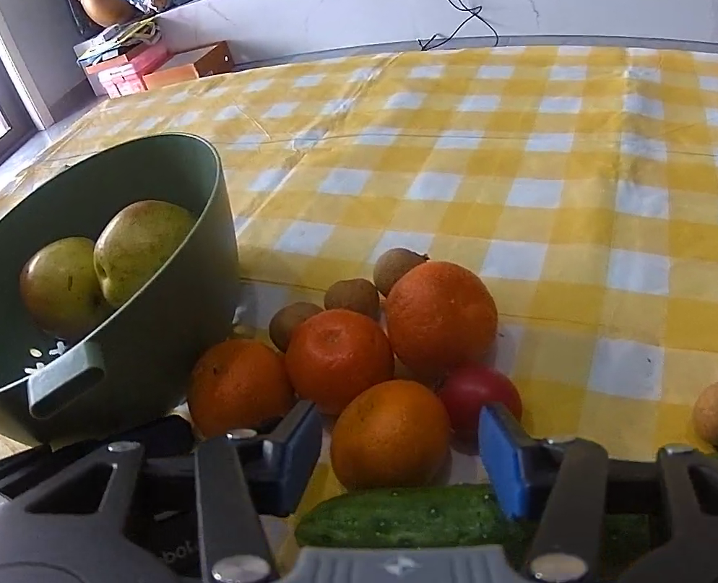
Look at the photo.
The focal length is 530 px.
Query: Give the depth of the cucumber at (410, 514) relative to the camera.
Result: Approximately 14.9 cm.
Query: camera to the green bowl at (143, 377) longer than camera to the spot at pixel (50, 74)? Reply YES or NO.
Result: NO
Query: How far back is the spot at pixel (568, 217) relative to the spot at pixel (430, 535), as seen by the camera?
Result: It's 13.7 cm deeper.
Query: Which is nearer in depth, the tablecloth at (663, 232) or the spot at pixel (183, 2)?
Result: That's the tablecloth at (663, 232).
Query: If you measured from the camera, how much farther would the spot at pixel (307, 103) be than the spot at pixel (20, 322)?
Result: Approximately 17.1 cm.
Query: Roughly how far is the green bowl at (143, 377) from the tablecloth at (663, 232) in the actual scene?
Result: About 25.9 cm.
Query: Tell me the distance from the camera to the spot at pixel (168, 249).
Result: About 27.1 cm from the camera.
